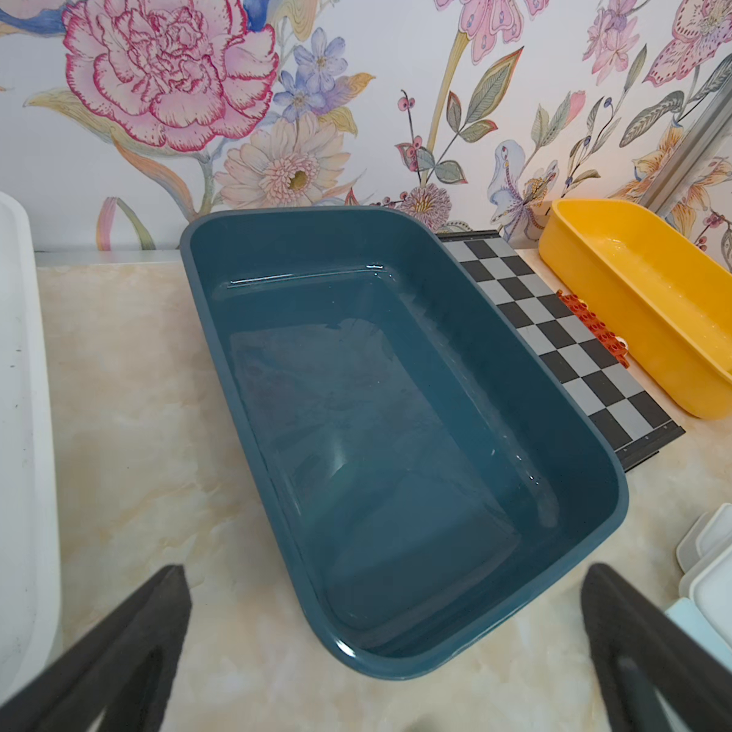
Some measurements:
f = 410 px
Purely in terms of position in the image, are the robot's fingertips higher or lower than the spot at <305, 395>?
Lower.
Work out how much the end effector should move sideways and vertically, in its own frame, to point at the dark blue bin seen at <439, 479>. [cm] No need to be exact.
Right 4 cm, down 14 cm.
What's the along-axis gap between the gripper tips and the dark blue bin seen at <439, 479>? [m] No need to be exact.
Approximately 0.19 m.
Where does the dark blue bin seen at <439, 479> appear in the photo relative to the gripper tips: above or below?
Above.
